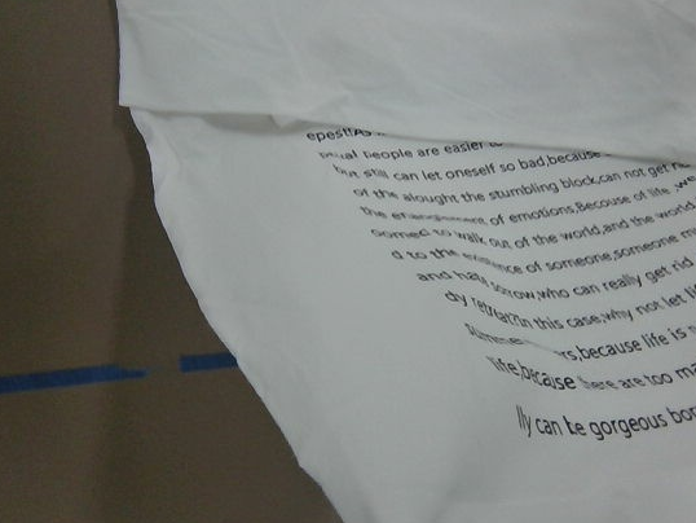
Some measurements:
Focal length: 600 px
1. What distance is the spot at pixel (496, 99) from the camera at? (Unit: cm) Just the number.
41.2
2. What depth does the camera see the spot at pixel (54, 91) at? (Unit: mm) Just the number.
371
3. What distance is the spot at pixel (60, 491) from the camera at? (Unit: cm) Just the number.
35.1
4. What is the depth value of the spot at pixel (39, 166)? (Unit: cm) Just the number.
36.8
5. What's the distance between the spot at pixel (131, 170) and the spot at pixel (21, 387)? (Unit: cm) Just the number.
14.2
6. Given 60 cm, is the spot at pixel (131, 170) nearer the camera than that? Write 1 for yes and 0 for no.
1
